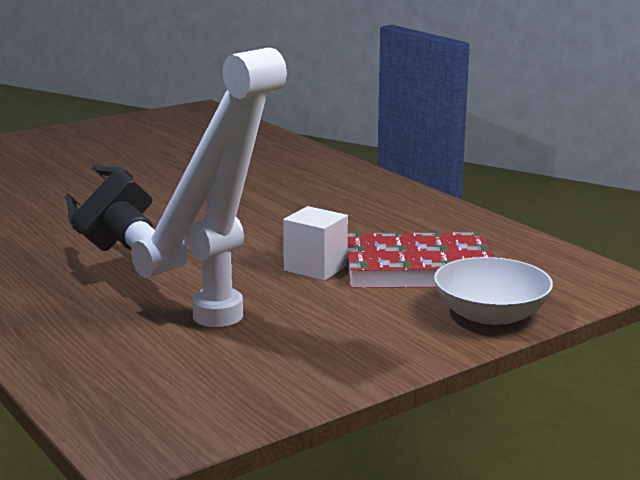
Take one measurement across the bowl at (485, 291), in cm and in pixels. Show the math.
Physical span ≈ 16.2 cm
Endpoints: (438, 291), (550, 291)
Span in the image = 550 − 438 = 112 px
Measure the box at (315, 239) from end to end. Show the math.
Physical span ≈ 10.8 cm
Endpoints: (315, 208), (315, 277)
Span in the image = 277 − 208 = 69 px
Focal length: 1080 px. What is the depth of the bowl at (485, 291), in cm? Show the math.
Distance from the camera = focal length × physical span / span in the image = 1080 × 16.2 / 112 = 156.2 cm
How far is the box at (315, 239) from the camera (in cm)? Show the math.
Distance from the camera = focal length × physical span / span in the image = 1080 × 10.8 / 69 = 169.0 cm
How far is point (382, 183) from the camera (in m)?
2.055
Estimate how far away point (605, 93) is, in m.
3.830
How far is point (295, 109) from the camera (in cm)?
453.8
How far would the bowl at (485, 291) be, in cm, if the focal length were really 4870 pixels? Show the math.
Distance from the camera = focal length × physical span / span in the image = 4870 × 16.2 / 112 = 704.4 cm
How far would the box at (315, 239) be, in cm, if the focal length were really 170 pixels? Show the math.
Distance from the camera = focal length × physical span / span in the image = 170 × 10.8 / 69 = 26.6 cm
